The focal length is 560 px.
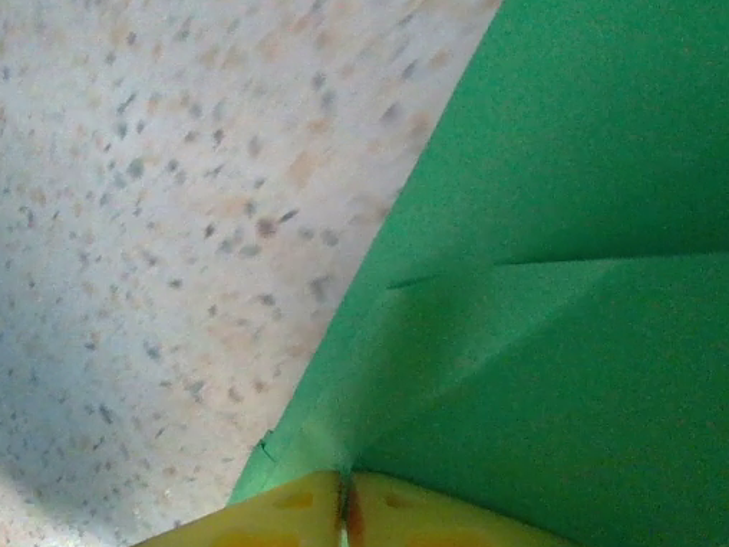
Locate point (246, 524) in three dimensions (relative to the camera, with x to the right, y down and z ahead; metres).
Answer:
(-0.015, 0.032, 0.070)

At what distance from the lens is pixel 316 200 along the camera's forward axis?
0.080 m

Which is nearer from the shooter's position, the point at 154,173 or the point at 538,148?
the point at 538,148

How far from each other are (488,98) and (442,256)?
0.020 metres

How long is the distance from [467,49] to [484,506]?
2.28 inches

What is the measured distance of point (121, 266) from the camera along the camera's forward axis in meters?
0.105

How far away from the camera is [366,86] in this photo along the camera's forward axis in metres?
0.072

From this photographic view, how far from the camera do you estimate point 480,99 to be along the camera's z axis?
66mm

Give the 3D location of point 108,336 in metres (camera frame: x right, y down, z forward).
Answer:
(-0.053, 0.013, 0.114)

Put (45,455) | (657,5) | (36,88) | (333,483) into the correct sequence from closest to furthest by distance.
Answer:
(657,5)
(333,483)
(36,88)
(45,455)

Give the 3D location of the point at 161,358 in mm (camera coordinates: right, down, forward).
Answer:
(-39, 16, 107)

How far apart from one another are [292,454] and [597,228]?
61mm

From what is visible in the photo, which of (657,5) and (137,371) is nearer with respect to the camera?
(657,5)

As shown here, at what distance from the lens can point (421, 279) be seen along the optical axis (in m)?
0.074

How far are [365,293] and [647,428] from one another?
0.038 m

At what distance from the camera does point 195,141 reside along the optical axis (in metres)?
0.088

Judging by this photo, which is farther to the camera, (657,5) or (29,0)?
(29,0)

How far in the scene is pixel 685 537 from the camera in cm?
6.4

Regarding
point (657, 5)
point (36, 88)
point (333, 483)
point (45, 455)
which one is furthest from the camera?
point (45, 455)

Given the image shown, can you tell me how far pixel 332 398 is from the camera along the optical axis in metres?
0.086

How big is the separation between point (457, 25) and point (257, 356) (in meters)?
0.059

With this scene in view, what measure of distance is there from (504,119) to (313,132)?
0.026 meters

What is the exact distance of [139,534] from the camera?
0.422 feet
